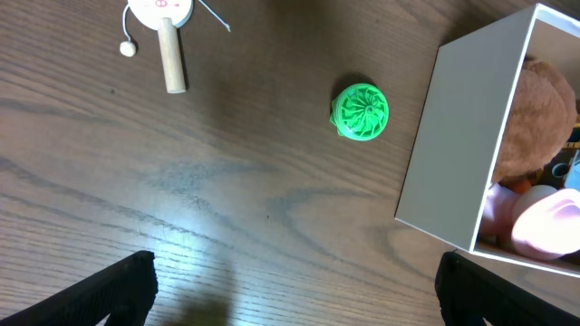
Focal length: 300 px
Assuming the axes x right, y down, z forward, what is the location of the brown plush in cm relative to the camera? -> (20.1, -4.0, 23.4)
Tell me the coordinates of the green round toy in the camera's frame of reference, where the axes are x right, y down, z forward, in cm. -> (5.9, -4.2, 26.3)
